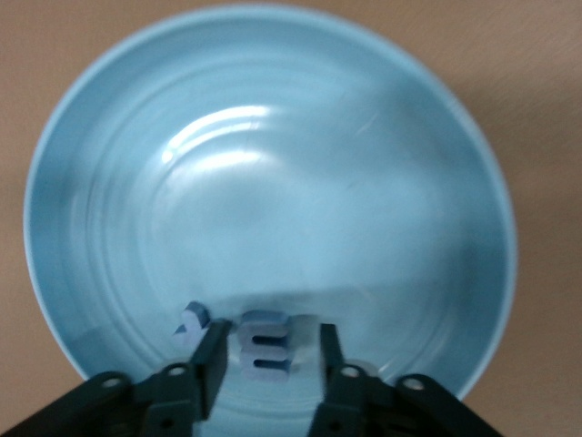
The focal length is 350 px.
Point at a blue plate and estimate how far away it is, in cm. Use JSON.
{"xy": [251, 157], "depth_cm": 15.1}
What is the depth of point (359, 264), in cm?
15.8
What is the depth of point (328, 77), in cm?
13.2
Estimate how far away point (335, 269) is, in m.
0.16
